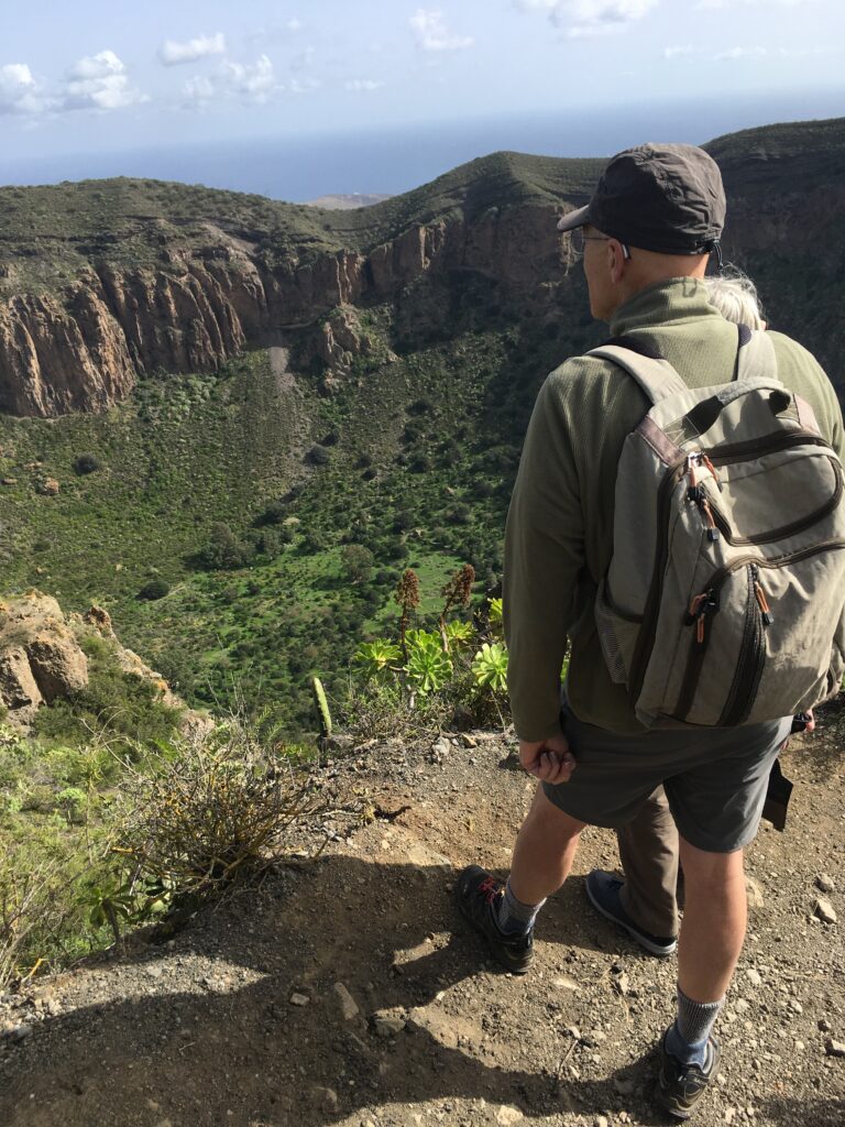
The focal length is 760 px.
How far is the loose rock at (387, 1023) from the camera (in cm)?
189.1
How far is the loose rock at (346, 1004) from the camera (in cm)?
192.1
